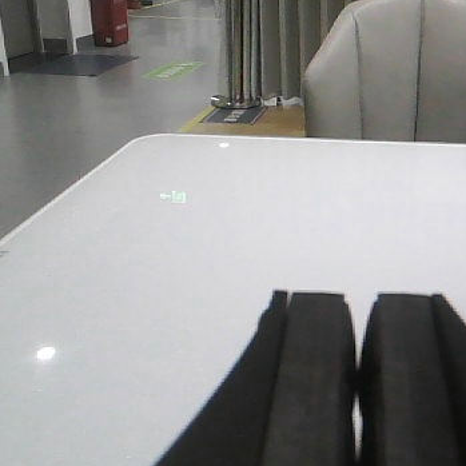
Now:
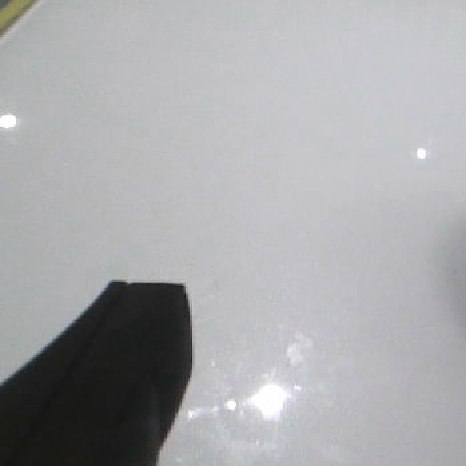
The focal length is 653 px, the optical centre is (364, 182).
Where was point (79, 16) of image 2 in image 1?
[132, 176]
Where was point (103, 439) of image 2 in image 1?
on the gripper
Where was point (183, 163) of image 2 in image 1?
[228, 284]
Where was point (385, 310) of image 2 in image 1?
hidden
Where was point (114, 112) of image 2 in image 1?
[161, 246]
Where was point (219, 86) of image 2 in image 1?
[263, 221]
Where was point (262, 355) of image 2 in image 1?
hidden
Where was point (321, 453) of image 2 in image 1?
out of view
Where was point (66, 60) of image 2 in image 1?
[117, 208]
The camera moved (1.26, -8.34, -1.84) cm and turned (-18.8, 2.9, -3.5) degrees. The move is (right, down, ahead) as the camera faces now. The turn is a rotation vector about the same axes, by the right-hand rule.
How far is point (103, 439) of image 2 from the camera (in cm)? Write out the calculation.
In image 1: it moves with the camera, so can't triangulate
Depth ≈ 7.3 cm
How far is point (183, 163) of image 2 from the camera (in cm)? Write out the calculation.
In image 1: (228, 284)
Lens distortion: small
Corrected for the turn = (228, 284) rotated by (18.8, -2.9, 3.5) degrees = (193, 58)
Parallax in y = 58 − 163 = -105 px
Pixels from centre = 58 − 182 = -124 px
Depth = (focal length × move down − pixels from centre × move ahead) / parallax = (653 × (-8.34) − (-124) × (-1.84)) / (-105) = (-5446.02 − 228.16) / (-105) = -5674.18 / (-105) = 54.0 cm
